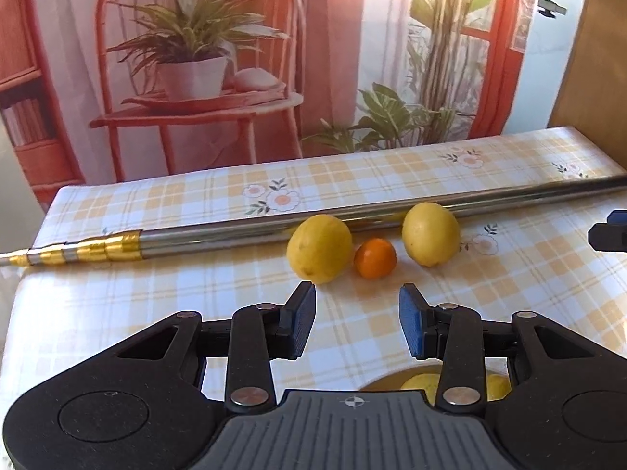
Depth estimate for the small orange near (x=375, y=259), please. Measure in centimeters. 31.2
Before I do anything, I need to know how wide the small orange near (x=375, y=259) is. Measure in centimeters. 4.0
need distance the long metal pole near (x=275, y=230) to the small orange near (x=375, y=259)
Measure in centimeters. 9.8
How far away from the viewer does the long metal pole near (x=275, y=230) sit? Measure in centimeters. 33.6
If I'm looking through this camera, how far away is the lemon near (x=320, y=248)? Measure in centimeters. 29.1
